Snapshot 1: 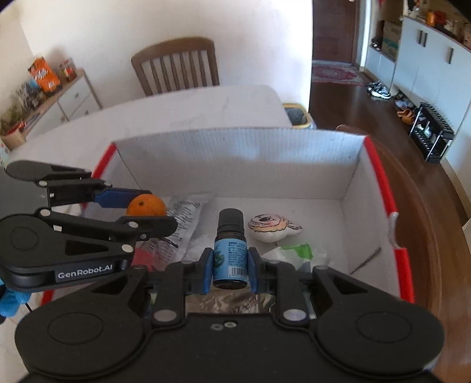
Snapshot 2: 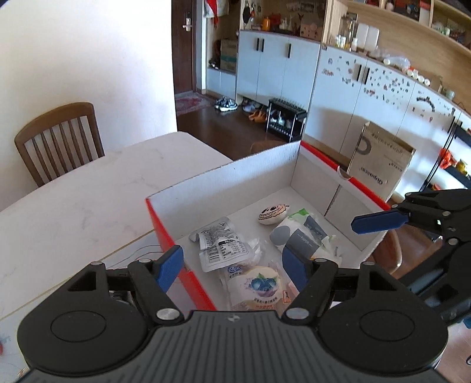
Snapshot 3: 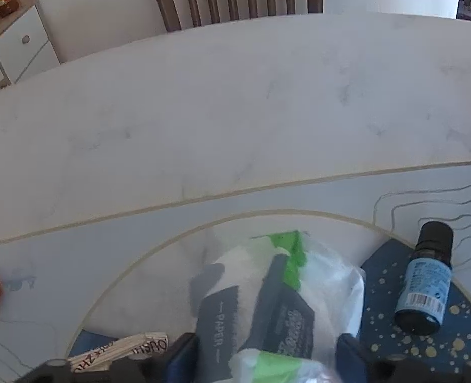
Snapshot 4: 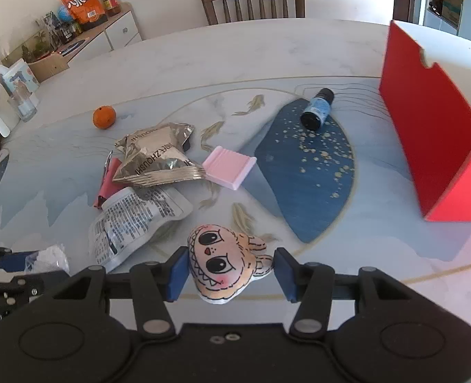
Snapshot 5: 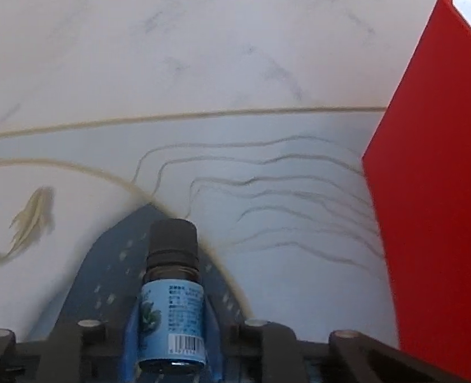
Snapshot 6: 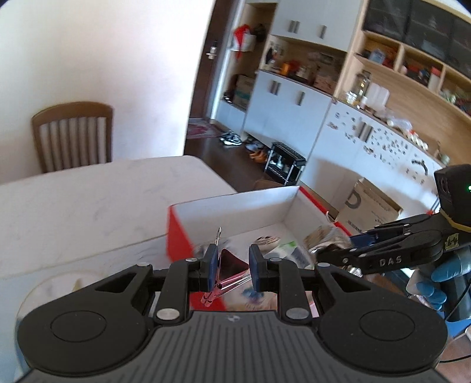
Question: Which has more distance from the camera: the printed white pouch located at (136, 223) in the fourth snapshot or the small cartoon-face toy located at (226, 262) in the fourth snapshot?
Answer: printed white pouch

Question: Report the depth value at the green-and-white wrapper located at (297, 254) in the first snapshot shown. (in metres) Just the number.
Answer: 0.181

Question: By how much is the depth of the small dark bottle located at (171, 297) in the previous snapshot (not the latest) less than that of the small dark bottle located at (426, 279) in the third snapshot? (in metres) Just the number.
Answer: 0.035

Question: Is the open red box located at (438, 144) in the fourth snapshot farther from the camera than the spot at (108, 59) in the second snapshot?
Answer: no

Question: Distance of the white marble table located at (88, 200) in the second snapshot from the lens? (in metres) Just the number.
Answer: 0.389

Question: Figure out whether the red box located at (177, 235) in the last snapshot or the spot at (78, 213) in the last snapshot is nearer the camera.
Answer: red box located at (177, 235) in the last snapshot

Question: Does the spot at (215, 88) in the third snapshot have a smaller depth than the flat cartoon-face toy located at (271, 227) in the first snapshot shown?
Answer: no

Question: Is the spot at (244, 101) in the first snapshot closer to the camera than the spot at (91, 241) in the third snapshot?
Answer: no

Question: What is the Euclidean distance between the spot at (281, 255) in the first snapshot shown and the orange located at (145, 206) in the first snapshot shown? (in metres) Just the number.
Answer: 0.124

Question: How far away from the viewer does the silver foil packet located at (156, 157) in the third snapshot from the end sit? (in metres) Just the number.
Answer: 0.234

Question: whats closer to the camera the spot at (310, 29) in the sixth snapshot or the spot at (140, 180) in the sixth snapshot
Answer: spot at (140, 180) in the sixth snapshot

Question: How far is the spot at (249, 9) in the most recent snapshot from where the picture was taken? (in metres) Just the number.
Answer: 2.201

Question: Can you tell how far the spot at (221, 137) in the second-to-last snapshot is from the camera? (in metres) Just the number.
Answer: 0.226

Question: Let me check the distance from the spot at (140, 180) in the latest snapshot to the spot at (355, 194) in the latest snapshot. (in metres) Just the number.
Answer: 1.595

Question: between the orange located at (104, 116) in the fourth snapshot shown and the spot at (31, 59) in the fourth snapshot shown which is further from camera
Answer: spot at (31, 59) in the fourth snapshot shown

